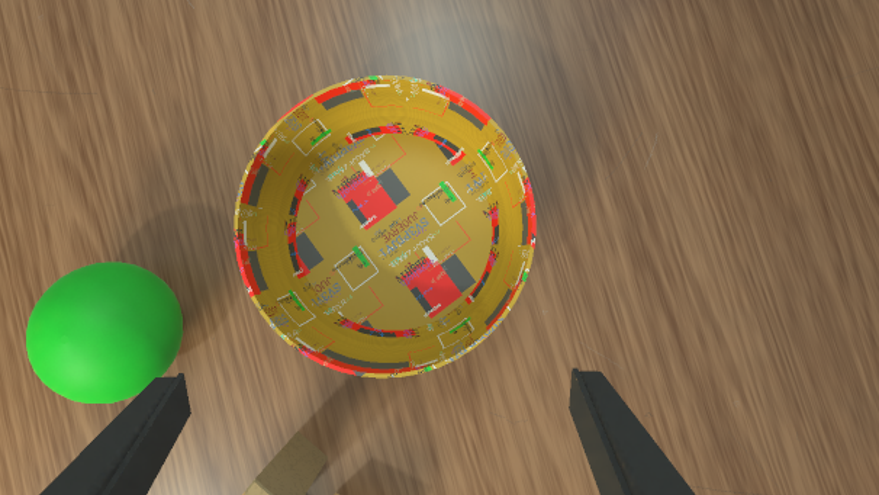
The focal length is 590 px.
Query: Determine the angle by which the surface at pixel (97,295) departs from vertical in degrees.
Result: 52
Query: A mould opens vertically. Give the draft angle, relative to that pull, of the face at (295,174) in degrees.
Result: 22
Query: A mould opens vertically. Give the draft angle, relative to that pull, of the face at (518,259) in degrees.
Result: 9
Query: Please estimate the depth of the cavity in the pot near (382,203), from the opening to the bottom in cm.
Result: 5.2
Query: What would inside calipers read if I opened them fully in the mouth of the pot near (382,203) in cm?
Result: 13.0
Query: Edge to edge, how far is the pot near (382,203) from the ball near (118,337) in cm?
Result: 4.5
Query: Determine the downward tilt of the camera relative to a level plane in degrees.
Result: 88
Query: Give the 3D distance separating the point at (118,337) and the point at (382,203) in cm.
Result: 13.8
